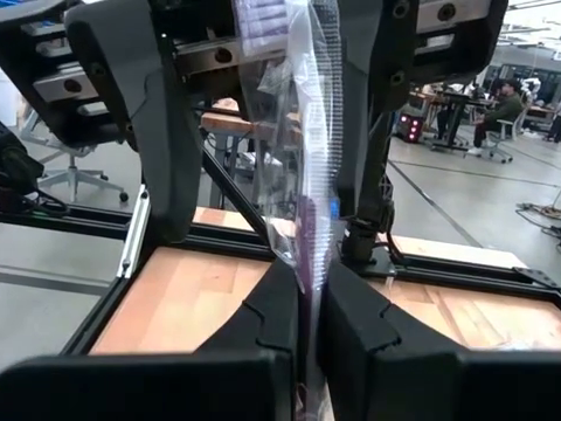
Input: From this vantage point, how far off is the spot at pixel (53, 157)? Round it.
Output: 3.2 metres
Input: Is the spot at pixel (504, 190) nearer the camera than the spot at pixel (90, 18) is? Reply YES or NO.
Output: NO
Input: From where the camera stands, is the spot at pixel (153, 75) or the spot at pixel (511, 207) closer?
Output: The spot at pixel (153, 75)
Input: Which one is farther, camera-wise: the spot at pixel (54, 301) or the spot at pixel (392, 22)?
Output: The spot at pixel (54, 301)
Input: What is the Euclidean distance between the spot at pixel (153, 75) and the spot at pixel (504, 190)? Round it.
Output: 5.3 metres
